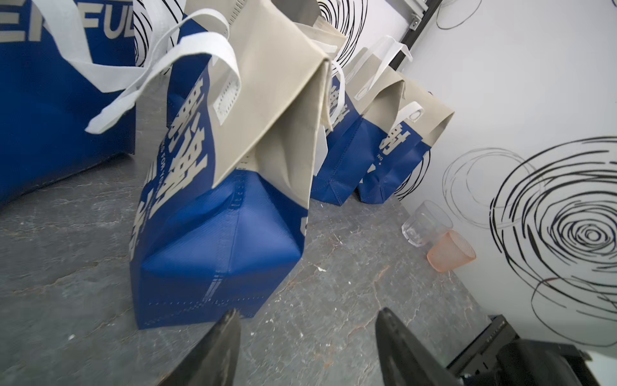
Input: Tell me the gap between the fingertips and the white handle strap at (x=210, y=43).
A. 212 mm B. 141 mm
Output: B.
